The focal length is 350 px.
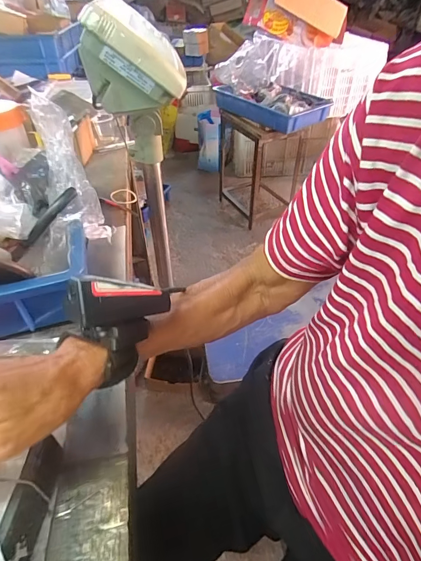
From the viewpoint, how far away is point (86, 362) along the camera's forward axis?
0.242 meters

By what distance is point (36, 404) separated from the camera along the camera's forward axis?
0.696 ft

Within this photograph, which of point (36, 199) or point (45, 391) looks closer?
point (45, 391)

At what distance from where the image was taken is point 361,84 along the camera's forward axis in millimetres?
1571

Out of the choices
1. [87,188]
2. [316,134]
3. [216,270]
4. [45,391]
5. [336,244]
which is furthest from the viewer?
[316,134]

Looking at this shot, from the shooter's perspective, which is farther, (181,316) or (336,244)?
(181,316)

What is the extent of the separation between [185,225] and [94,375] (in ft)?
4.791

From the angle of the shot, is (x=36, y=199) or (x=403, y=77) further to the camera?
(x=36, y=199)

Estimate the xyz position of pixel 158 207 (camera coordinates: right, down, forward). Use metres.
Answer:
(-0.118, -0.166, 0.788)

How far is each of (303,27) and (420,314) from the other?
1.838 meters

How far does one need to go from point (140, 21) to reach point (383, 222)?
0.580 m

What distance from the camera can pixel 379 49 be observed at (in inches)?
58.53

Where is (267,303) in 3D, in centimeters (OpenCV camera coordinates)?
(5.9, 2.3, 35.8)

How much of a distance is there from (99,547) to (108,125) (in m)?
0.766

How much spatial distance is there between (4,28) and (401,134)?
1.401 metres

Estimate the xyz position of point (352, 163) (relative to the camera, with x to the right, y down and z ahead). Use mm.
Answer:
(93, -76, 218)

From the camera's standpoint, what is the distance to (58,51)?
1130 millimetres

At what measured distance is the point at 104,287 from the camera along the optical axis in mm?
236

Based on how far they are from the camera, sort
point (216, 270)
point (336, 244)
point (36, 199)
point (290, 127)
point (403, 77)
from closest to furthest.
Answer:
point (403, 77), point (336, 244), point (36, 199), point (290, 127), point (216, 270)

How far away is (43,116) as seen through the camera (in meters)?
0.468

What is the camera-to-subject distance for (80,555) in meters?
0.262

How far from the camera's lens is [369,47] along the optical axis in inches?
57.85

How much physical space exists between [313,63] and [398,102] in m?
1.514
